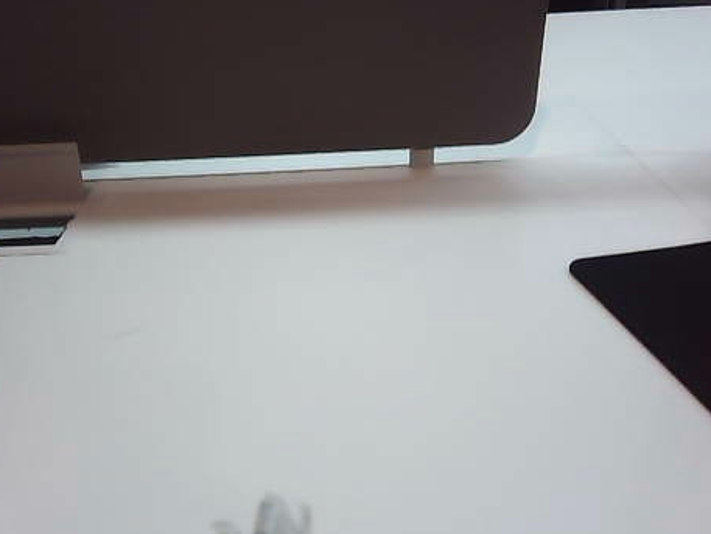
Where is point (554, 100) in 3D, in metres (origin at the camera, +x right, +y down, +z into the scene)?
(0.236, -0.198, 0.867)

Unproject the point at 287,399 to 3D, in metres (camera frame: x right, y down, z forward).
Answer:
(-0.038, 0.074, 0.391)

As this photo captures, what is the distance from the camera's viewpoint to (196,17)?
1.981ft

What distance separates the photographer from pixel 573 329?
1.462 ft

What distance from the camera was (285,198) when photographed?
25.24 inches

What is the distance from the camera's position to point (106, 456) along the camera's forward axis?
353 mm

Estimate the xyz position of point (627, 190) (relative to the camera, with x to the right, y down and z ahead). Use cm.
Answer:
(23.4, -6.6, 63.1)

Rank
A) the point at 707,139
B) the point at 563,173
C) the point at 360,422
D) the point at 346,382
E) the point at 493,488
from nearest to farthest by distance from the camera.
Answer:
the point at 493,488, the point at 360,422, the point at 346,382, the point at 563,173, the point at 707,139

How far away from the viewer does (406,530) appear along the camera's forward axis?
1.024 ft

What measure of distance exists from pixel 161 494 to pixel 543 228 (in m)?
0.37

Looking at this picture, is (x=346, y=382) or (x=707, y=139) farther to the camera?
(x=707, y=139)

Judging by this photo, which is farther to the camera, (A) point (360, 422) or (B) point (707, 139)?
(B) point (707, 139)

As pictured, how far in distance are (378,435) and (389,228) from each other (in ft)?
0.81

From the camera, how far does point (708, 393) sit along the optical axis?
15.31 inches

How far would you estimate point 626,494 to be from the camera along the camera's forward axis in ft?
1.08

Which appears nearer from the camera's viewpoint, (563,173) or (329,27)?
(329,27)

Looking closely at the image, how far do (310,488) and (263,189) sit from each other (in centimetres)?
37.8

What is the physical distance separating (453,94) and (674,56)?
1.733ft

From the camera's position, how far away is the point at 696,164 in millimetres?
677

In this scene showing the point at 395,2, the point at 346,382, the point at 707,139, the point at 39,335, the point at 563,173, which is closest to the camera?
the point at 346,382

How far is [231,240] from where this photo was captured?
22.32 inches

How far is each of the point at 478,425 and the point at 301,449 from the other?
0.09 metres

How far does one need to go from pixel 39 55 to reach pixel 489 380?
18.91 inches
